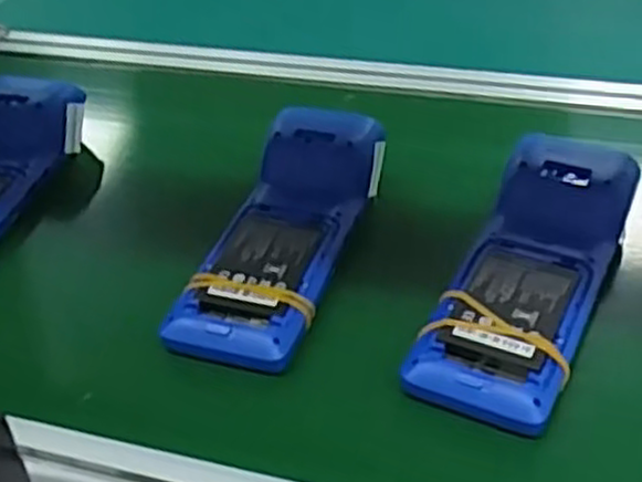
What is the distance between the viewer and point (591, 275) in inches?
19.88

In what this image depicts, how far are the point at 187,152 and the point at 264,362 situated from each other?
761 mm

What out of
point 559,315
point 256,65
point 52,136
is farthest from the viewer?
point 256,65

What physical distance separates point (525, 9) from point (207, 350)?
0.701 metres

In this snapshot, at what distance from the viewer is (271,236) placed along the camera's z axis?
1.790 feet

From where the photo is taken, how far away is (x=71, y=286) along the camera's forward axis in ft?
3.379

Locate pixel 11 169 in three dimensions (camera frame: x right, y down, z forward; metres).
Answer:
(-0.237, -0.055, 0.640)

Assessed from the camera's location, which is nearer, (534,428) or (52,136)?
(534,428)

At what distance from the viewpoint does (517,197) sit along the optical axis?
549mm

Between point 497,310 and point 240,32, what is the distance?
65.9cm

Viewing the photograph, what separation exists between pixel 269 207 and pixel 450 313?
162 millimetres

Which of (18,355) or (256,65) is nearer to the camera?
(256,65)

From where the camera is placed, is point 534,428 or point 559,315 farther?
point 559,315

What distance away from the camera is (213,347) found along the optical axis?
47.8cm

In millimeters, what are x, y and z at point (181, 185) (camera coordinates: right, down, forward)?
(-197, -79, 1188)

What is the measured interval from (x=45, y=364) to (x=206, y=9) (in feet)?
1.556

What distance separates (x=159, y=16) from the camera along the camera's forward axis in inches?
39.11

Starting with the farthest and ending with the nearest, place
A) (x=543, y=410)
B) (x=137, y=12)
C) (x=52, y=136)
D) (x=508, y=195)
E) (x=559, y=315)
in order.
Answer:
(x=137, y=12), (x=52, y=136), (x=508, y=195), (x=559, y=315), (x=543, y=410)

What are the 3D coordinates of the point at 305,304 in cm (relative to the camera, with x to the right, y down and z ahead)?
(-0.9, 3.8, 50.2)

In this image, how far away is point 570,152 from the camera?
557 millimetres

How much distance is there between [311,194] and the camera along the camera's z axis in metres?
0.588

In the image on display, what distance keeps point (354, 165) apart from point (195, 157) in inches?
26.02

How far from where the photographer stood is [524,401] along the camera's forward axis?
432 millimetres
